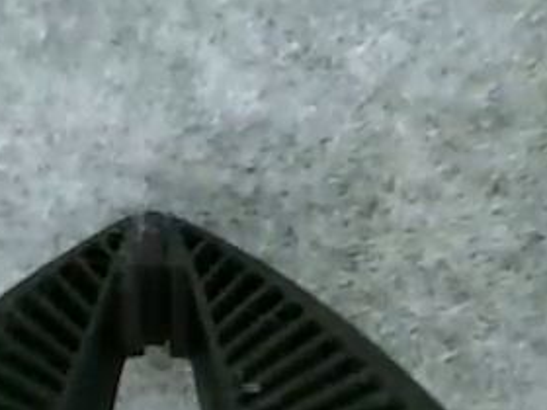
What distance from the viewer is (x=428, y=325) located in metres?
0.133

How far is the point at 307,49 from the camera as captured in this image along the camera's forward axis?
0.372ft

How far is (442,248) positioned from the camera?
0.129 meters

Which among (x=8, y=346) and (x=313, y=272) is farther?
(x=313, y=272)

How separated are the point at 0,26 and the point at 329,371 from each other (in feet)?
0.180

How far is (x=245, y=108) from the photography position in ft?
0.377

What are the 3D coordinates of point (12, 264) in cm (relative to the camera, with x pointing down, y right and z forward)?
(0.8, -3.5, 11.7)

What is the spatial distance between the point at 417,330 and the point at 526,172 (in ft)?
0.090

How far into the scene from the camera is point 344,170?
4.77 inches

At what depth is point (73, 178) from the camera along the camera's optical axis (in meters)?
0.114

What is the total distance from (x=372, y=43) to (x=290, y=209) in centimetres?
2.5

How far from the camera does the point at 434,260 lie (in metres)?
0.129

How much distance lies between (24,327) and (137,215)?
0.079ft

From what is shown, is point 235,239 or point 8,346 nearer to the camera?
point 8,346

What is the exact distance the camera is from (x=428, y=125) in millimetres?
121

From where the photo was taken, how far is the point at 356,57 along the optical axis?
0.378ft

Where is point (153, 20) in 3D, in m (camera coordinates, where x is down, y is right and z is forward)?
(-0.023, -0.015, 0.108)

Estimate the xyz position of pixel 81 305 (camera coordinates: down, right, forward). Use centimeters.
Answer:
(1.2, -2.3, 10.6)

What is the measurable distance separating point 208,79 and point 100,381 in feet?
0.128
